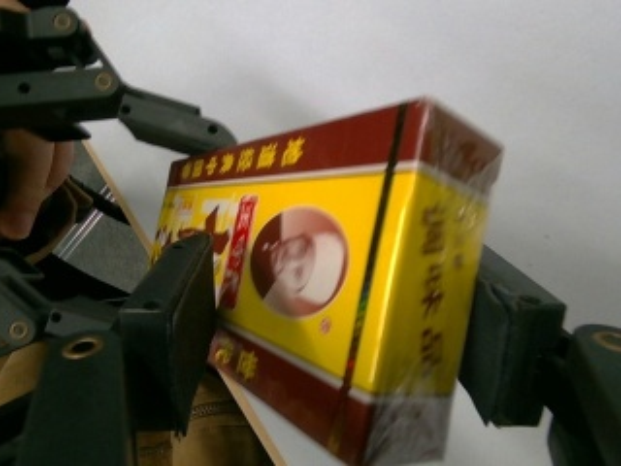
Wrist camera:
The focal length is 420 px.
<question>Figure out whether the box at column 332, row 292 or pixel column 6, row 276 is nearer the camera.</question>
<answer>box at column 332, row 292</answer>
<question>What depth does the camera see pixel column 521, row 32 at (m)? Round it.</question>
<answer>0.20</answer>
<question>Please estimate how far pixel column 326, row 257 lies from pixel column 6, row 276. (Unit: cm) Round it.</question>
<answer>11</answer>
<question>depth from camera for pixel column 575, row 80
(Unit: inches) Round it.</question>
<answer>7</answer>
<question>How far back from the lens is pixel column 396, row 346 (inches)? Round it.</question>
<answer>3</answer>
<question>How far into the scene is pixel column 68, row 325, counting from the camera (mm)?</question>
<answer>124</answer>
